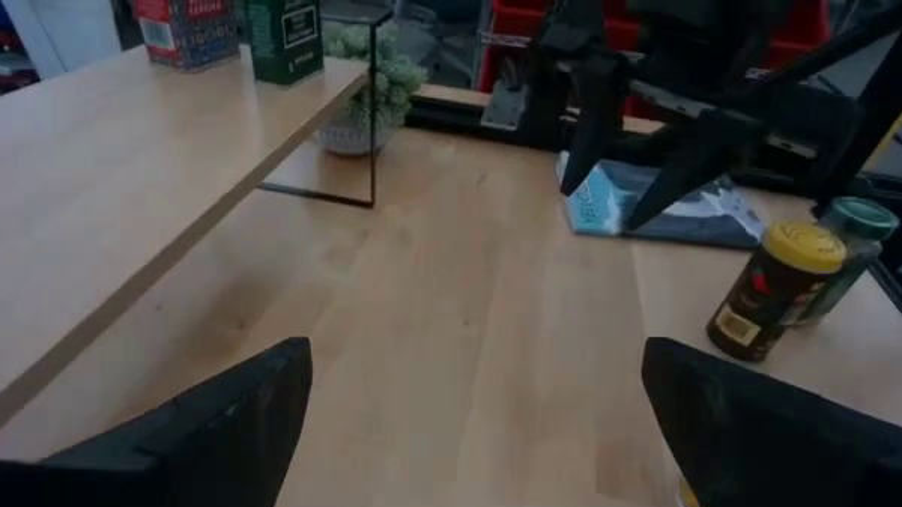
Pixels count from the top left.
### I need the distance between the fingertips and the lid located at 802,242.
a) 58.6 inches
b) 27.4 inches
c) 12.8 inches
d) 125.4 inches
c

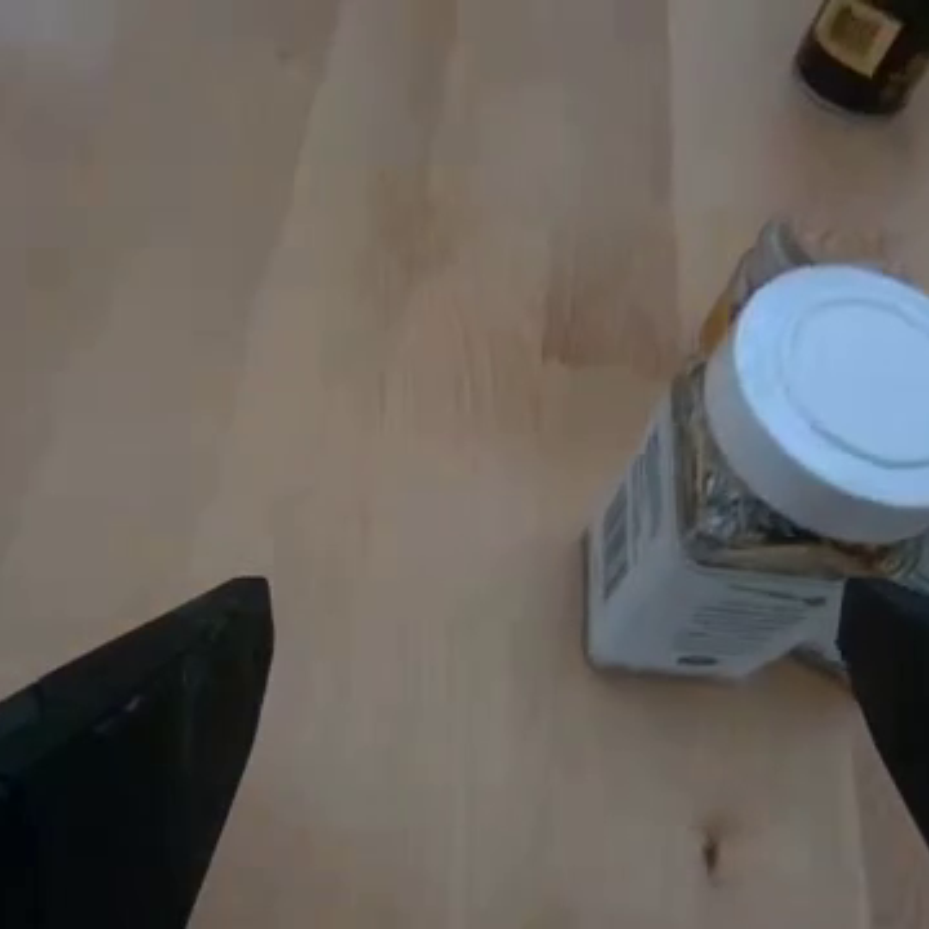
### I need the distance between the fingertips and the white-lidded spice jar located at 827,434.
a) 0.6 inches
b) 1.3 inches
c) 0.9 inches
d) 2.0 inches
d

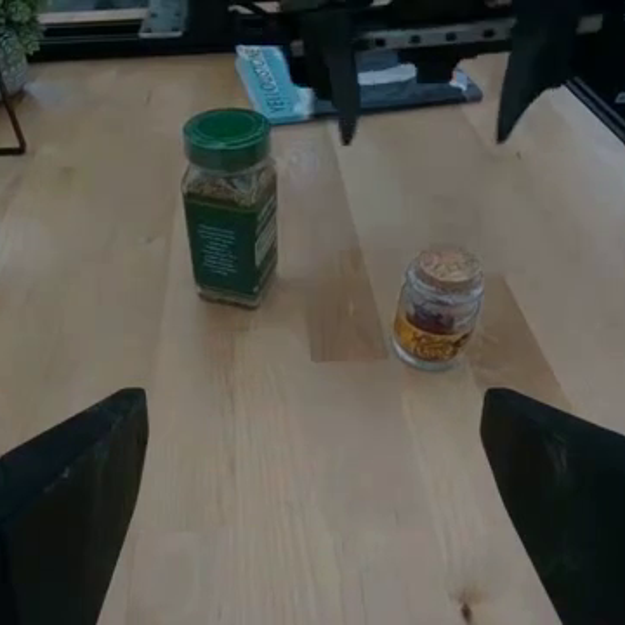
### I need the distance between the fingertips and the green-lidded spice jar located at 230,183.
a) 7.6 inches
b) 14.6 inches
a

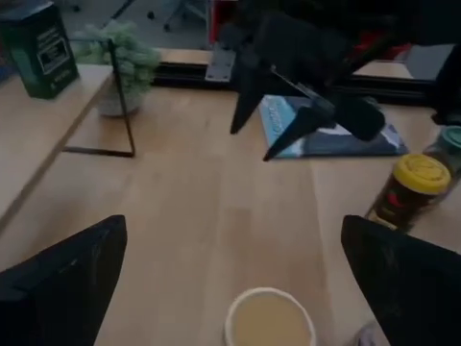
### I need the distance between the fingertips and the lid located at 420,172.
a) 11.0 inches
b) 5.2 inches
a

